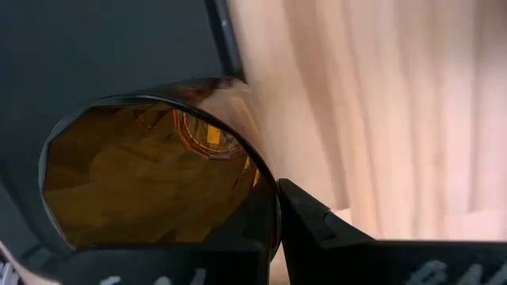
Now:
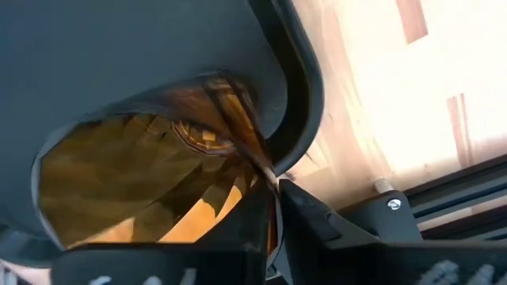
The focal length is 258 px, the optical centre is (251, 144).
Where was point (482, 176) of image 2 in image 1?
out of view
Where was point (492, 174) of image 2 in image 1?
out of view
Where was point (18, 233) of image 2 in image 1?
[48, 250]
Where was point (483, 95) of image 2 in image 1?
hidden
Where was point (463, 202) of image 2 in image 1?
out of view
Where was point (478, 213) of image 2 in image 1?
out of view
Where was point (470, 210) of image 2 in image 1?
out of view
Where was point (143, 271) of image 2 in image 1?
on the gripper
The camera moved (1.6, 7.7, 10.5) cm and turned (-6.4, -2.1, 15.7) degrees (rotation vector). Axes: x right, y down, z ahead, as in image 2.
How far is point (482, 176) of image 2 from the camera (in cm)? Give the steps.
Same point in image 1: out of view, so can't triangulate
Depth by eye ≈ 19.8 cm
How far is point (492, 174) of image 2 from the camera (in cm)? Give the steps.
Same point in image 1: out of view, so can't triangulate
Depth by eye ≈ 19.6 cm
